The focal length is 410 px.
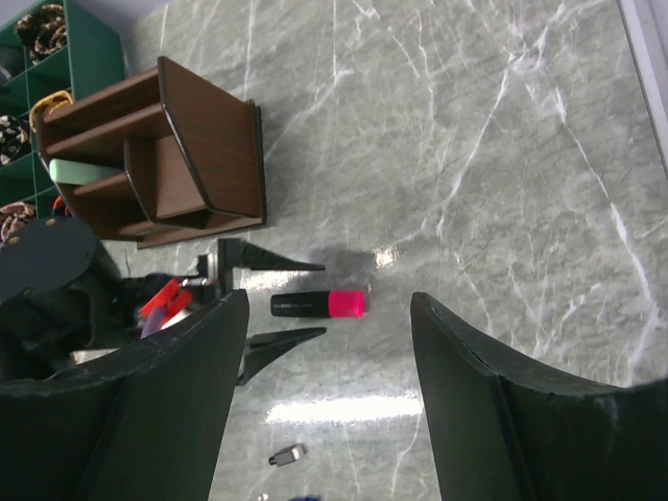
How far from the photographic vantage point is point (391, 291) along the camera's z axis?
0.404 meters

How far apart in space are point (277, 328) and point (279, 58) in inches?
12.12

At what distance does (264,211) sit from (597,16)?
35.9cm

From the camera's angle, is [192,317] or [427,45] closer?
[192,317]

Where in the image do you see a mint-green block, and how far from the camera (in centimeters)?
(82, 171), 44.0 centimeters

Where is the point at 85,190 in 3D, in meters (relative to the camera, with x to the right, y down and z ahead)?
(-0.276, -0.062, 0.437)

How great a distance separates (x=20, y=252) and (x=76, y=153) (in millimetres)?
228

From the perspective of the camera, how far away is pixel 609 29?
1.113 feet

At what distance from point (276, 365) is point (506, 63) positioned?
0.382m

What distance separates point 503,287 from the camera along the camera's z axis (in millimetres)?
363

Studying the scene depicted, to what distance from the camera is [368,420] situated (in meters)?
0.407

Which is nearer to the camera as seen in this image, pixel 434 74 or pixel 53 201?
pixel 434 74

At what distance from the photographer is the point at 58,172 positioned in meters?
0.420

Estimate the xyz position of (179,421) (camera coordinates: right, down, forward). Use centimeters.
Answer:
(-3.6, 3.8, 8.9)

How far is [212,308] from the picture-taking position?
0.122m

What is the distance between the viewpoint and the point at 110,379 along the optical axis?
0.226 ft

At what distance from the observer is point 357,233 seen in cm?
42.2

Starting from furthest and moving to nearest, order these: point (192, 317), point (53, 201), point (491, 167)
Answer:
point (53, 201)
point (491, 167)
point (192, 317)
